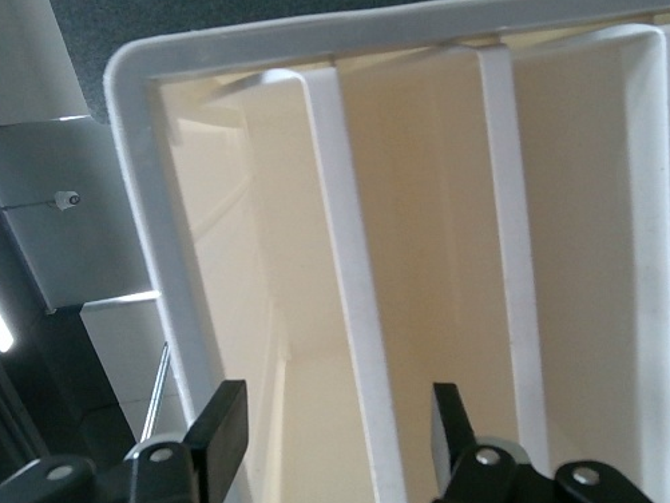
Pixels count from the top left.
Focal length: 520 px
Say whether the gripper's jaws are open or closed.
The jaws are open, with a wide gap between them.
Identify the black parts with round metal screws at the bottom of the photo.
The gripper's fingers
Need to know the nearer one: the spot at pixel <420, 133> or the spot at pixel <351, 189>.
The spot at pixel <351, 189> is in front.
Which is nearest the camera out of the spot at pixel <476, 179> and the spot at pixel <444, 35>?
I'd say the spot at pixel <444, 35>.
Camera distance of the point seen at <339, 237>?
Its depth is about 18.1 centimetres.
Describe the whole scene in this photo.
A large white or cream plastic container with upright dividers fills most of the view, with its compartments empty where they can be seen. Two black gripper fingers with metal screws reach in from the bottom edge. On the left are grey and dark surfaces, a metal rod and a bright light.
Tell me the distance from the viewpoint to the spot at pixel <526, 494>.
Roughly 10.8 centimetres from the viewpoint.
